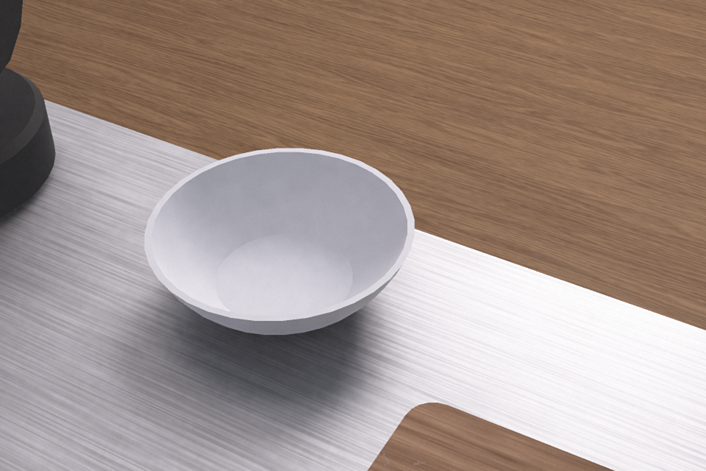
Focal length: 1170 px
From where the picture was taken, the bowl at (279, 239) is about 531 millimetres away.
The additional distance from the camera to the spot at (409, 191), beyond the spot at (395, 305), is 1197 millimetres.
The 3D distance between the bowl at (279, 239) and the spot at (395, 305) comes to 66 millimetres.
The depth of the spot at (649, 49) is 1982 millimetres.
The image puts the spot at (9, 45) at a depth of 539 millimetres.
For the spot at (138, 207) versus the spot at (482, 148), the deeper object is the spot at (482, 148).
Relative to the camera, the spot at (245, 194) sits at a depth of 534 millimetres.
